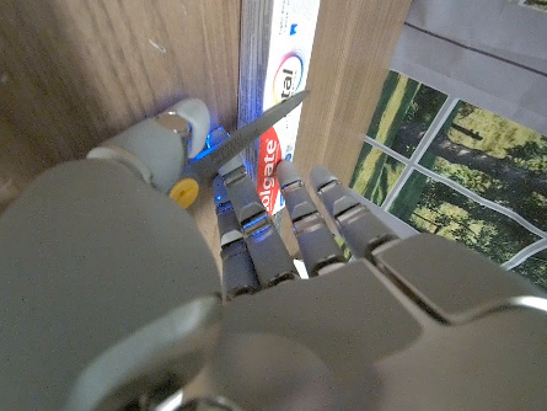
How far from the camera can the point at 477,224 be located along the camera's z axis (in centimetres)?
47.6

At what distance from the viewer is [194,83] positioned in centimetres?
10.9

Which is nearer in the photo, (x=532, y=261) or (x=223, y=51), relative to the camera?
(x=223, y=51)

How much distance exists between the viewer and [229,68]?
0.12m

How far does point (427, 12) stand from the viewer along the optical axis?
1.205 ft

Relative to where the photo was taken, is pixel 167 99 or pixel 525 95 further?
pixel 525 95

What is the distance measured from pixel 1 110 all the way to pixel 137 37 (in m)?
0.04

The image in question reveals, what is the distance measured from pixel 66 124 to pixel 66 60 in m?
0.02

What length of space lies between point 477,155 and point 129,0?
1.562 feet

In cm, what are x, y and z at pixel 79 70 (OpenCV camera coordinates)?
(-5.7, -3.6, 7.5)

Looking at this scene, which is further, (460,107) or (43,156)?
(460,107)

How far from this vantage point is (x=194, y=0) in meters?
0.09

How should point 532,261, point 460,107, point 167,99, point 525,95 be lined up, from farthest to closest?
point 532,261 > point 460,107 > point 525,95 > point 167,99

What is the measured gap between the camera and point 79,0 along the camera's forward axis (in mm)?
69

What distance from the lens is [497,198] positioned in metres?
0.43

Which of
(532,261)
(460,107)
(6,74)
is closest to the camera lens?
(6,74)

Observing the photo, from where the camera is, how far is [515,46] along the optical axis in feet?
1.10

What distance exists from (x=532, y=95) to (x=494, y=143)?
0.212 ft

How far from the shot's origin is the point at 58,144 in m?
0.08

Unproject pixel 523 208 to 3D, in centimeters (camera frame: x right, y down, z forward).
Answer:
(34.6, 0.5, 42.0)

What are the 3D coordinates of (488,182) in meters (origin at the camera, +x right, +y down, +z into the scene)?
(0.310, -0.030, 0.432)

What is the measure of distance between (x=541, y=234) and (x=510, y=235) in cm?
3.4

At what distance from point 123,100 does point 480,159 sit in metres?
0.48
